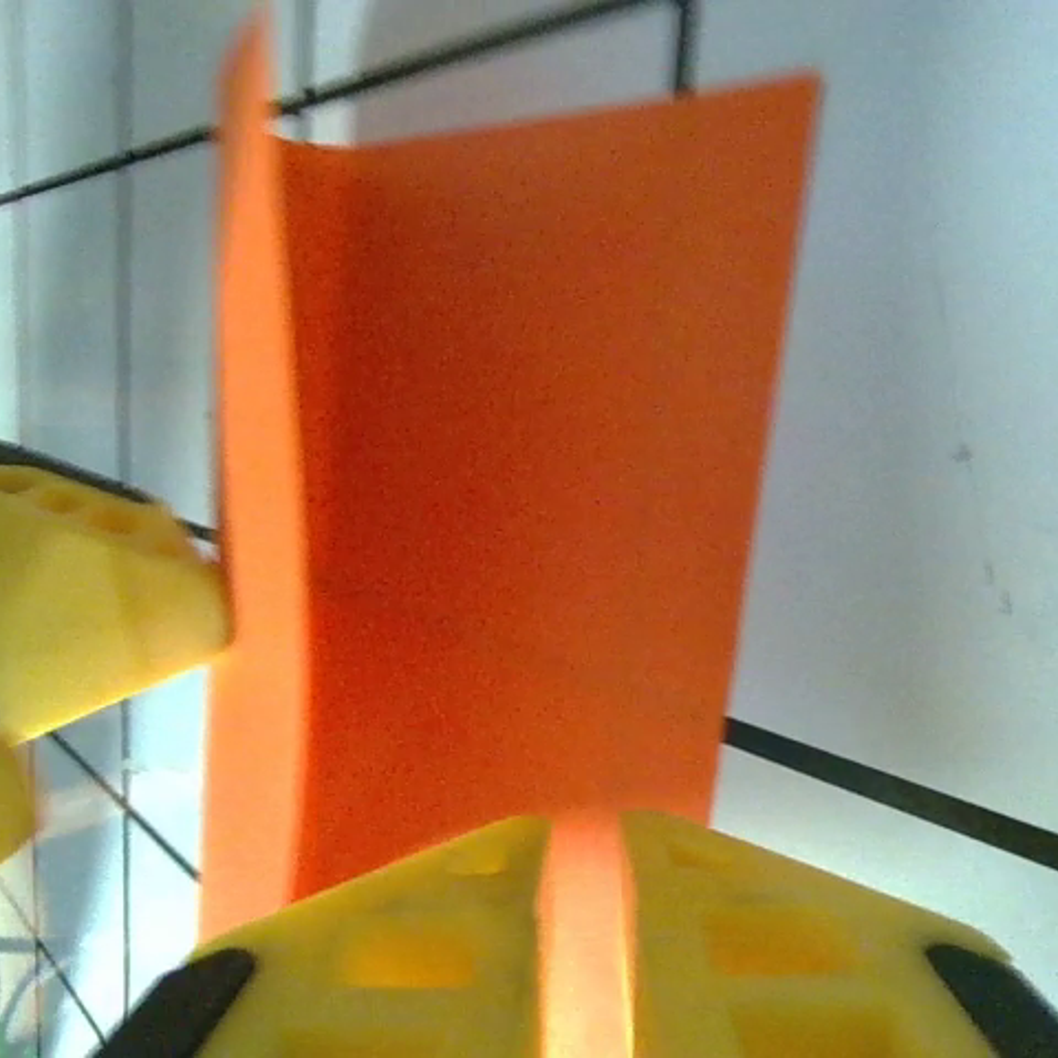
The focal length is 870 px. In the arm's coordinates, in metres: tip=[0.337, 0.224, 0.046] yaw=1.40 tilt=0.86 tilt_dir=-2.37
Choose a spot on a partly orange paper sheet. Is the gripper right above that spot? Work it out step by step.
Partly orange paper sheet: pixel (503, 340)
Going straight down, the gripper lands at: (753, 789)
Offset right in the image ≈ -0.044 m
Offset up in the image ≈ 0.067 m
Image right, in the arm's axes = (cos(yaw), sin(yaw)) = (cos(1.40), sin(1.40)) = (0.170, 0.985)
Image up, in the arm's axes = (-sin(yaw), cos(yaw)) = (-0.985, 0.170)
Move = offset right * image right + offset up * image up = -0.044 * (0.170, 0.985) + 0.067 * (-0.985, 0.170) = (-0.073, -0.032) m
Target = tip + move = (0.337, 0.224) + (-0.073, -0.032) = (0.264, 0.192) m
Length of the move = sqrt((-0.073)^2 + (-0.032)^2) = 0.080 m
Lined up (within 0.02 m)? 0.080 >= 0.02, so no
